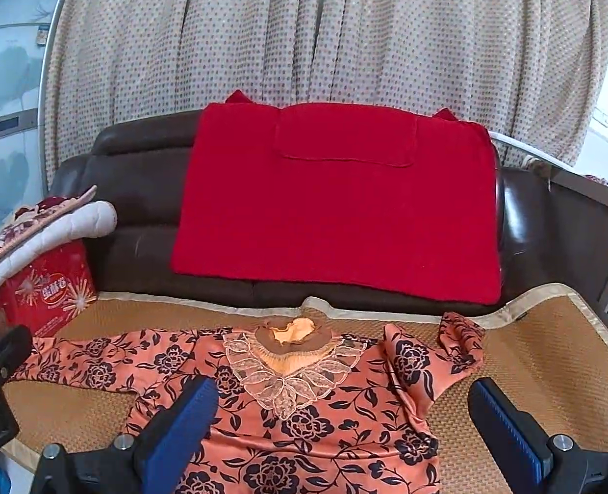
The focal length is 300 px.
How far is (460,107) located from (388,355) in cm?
94.2

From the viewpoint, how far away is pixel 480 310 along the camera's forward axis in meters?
0.703

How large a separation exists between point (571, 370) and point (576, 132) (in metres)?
1.099

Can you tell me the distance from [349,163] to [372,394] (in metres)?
0.561

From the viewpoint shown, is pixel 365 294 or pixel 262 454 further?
pixel 365 294

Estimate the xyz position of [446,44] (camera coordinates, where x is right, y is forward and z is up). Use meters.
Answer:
(0.481, 0.840, 0.765)

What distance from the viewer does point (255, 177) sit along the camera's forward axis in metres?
0.770

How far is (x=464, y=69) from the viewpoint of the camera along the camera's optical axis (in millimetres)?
857

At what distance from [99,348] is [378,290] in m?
0.656

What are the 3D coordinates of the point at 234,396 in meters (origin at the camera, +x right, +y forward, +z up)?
(-0.111, 0.411, -0.221)

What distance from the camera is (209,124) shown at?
799 millimetres

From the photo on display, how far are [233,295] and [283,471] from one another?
505 millimetres

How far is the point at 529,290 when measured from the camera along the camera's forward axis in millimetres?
657

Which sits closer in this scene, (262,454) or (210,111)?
(262,454)

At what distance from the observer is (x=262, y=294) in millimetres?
751

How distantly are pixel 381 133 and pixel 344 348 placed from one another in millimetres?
563

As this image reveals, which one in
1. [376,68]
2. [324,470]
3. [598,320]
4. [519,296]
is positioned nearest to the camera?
[324,470]

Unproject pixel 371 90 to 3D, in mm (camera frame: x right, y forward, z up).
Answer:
(218, 951, 561)

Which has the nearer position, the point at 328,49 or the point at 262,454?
the point at 262,454

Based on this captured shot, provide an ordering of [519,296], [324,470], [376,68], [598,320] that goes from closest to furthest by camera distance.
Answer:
[324,470], [598,320], [519,296], [376,68]

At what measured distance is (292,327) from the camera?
0.555 metres

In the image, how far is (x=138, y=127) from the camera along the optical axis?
834 mm

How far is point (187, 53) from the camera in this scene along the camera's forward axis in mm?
890
